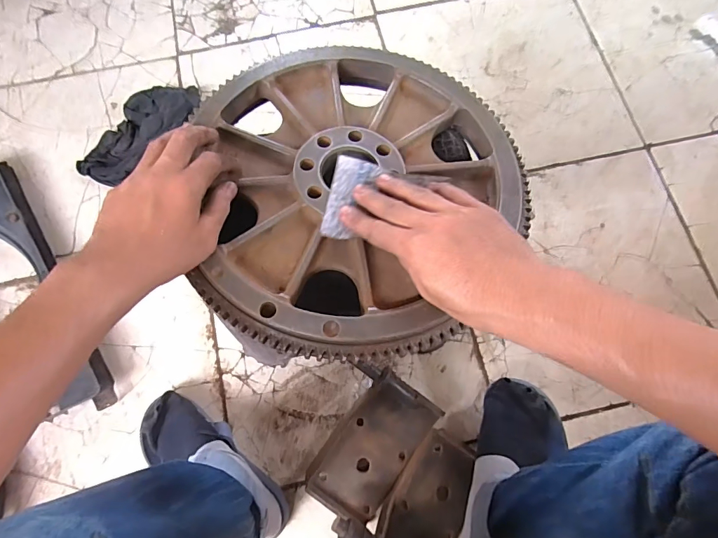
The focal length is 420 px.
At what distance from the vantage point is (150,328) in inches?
26.00

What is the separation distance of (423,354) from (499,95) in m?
0.493

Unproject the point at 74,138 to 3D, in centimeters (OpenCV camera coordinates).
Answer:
(-52.5, -24.1, 74.4)

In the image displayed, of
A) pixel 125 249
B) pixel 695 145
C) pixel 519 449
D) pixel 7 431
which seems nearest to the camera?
pixel 7 431

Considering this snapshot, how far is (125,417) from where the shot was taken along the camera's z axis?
618mm

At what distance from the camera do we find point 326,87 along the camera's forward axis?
0.418m

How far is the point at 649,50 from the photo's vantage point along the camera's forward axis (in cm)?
81.4

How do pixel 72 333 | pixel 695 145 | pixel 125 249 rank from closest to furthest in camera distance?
1. pixel 72 333
2. pixel 125 249
3. pixel 695 145

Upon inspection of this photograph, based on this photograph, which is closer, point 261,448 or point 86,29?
point 261,448

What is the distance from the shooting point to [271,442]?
0.618 meters

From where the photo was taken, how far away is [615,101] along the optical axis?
0.786 meters

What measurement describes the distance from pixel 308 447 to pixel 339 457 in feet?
0.175

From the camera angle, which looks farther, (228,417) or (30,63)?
(30,63)

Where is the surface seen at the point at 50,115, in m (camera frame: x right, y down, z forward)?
(-0.581, -0.289, 0.758)

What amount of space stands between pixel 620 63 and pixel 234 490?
952mm

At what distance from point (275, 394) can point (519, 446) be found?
35.6 centimetres

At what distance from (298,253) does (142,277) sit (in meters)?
0.121

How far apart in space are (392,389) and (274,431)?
0.627 feet

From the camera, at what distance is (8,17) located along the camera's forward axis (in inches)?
31.88

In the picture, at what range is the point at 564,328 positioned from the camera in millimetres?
244

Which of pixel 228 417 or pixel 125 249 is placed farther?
pixel 228 417

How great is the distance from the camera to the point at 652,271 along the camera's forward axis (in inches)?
27.90

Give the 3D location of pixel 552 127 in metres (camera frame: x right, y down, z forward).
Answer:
(0.346, -0.255, 0.774)
